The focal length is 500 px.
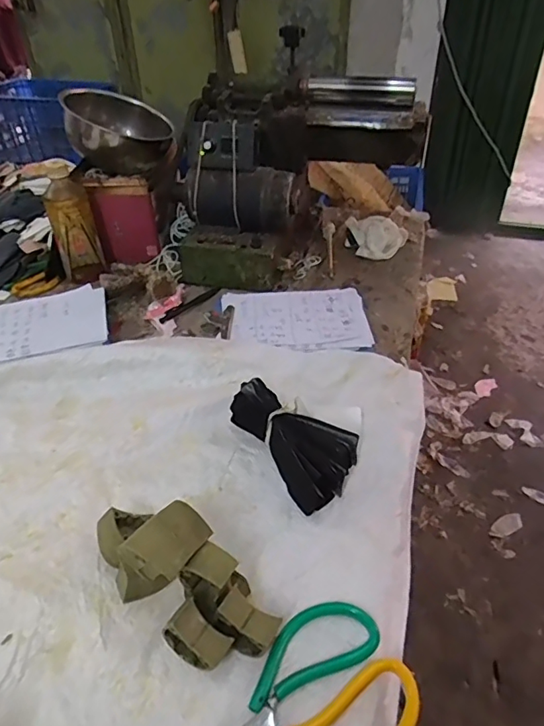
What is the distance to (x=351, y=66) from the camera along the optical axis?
2041 millimetres

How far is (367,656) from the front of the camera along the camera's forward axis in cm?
38.2

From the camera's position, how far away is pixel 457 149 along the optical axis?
2063mm

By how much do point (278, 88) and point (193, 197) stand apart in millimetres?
216

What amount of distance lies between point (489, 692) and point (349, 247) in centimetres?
87.9

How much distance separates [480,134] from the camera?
199.1 centimetres

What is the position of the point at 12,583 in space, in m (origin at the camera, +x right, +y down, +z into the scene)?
(-0.218, 0.185, 0.420)

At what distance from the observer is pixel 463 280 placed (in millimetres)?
2066

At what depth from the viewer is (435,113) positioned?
207.4 centimetres

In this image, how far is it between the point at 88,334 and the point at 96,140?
0.36 metres

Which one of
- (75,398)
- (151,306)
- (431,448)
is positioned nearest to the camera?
(75,398)

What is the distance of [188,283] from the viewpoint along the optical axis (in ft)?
2.63

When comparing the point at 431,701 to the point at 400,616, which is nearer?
the point at 400,616

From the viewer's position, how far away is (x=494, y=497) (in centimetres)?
128.0

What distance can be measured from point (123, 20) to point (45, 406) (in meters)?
2.40

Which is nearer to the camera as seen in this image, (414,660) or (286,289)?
(286,289)

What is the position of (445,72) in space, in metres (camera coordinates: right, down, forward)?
(0.653, -1.095, 1.888)

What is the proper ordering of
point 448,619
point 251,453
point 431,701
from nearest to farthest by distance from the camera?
point 251,453 → point 431,701 → point 448,619

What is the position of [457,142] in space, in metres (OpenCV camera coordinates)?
(0.760, -0.901, 2.049)

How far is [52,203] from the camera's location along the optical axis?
73.8 cm

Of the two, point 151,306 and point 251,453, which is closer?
point 251,453

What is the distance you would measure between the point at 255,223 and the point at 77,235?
0.28 meters

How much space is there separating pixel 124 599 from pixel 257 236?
20.60 inches
